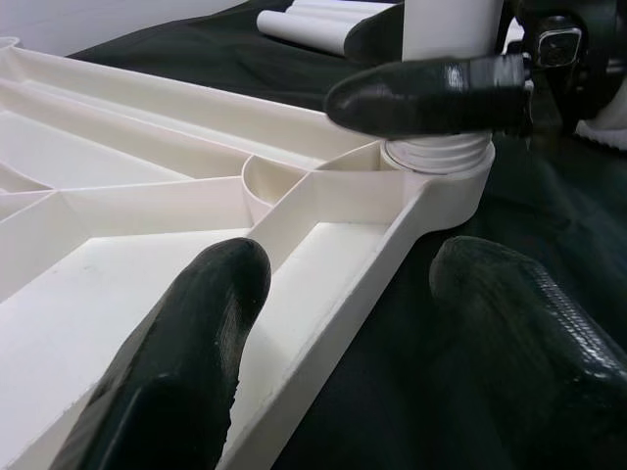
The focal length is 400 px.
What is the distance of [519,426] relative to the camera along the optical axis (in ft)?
0.21

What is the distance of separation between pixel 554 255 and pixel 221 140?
0.18 m

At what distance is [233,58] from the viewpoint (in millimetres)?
344

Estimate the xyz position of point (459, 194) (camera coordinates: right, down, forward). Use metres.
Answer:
(0.061, -0.017, 0.172)

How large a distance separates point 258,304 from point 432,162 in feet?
0.34

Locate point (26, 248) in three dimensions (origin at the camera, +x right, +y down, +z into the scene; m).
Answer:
(-0.128, 0.006, 0.174)

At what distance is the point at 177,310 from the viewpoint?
6.4cm

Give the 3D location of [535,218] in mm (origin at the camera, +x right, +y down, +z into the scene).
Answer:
(97, -7, 178)

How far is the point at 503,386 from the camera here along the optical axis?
0.227 ft

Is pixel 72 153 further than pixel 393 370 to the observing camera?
Yes

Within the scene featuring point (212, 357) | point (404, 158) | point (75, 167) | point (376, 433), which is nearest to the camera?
point (212, 357)

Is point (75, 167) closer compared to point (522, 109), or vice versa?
point (522, 109)

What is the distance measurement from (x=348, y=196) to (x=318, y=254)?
0.03 m

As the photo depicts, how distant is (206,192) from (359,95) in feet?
0.28

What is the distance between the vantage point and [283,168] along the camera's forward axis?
187mm

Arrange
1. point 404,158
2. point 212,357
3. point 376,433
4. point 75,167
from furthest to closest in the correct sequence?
point 75,167
point 404,158
point 376,433
point 212,357

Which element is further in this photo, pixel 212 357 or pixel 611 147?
pixel 611 147

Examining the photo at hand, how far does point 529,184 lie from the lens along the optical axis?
0.635 ft

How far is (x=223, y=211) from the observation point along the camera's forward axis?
186mm

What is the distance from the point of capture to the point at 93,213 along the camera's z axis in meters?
0.19

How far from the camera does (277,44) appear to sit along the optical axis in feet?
1.20

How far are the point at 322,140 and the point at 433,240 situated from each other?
2.88 inches
